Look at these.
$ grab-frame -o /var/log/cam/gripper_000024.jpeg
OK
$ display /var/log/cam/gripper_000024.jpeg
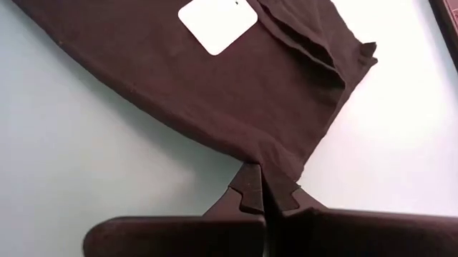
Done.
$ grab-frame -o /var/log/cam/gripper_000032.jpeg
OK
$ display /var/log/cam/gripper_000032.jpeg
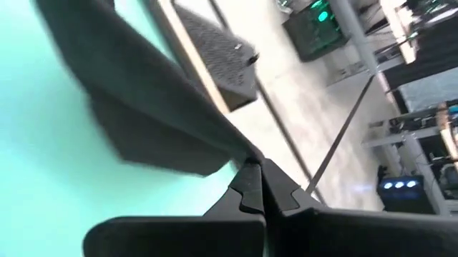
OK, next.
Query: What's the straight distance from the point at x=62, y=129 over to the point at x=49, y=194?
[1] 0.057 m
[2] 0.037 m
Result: [1]
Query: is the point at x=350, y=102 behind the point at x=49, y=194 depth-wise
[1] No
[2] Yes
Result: [2]
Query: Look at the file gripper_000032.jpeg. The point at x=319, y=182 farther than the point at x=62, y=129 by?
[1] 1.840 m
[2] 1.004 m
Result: [1]
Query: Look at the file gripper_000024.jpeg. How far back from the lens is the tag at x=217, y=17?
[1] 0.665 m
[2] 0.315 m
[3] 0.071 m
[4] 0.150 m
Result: [4]
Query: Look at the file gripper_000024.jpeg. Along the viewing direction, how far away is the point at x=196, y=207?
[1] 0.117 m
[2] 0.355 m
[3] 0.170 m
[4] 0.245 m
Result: [1]
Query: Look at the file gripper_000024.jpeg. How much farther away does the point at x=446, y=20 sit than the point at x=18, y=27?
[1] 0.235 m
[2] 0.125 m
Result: [1]
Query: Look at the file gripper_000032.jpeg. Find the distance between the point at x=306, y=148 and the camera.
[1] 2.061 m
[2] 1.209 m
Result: [1]
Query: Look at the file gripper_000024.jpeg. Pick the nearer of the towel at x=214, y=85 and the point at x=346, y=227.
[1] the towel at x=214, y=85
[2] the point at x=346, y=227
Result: [2]
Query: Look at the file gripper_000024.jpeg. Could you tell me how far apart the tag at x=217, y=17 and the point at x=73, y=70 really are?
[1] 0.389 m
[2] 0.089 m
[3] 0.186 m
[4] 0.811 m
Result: [2]
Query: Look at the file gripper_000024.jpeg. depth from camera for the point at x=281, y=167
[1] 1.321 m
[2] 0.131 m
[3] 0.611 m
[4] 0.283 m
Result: [2]
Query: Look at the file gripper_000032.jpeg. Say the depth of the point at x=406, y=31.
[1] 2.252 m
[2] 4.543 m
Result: [1]
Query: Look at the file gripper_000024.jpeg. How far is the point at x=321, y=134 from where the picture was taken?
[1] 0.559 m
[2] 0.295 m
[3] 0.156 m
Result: [3]
